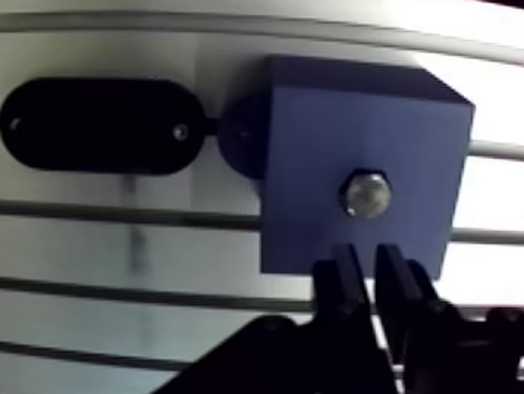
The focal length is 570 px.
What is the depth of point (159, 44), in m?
0.251
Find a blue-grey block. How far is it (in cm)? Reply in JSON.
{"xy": [364, 118], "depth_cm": 19.5}
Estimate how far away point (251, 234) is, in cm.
29.3
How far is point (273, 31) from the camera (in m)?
0.254
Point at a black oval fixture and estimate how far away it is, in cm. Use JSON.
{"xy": [100, 125], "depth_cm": 25.4}
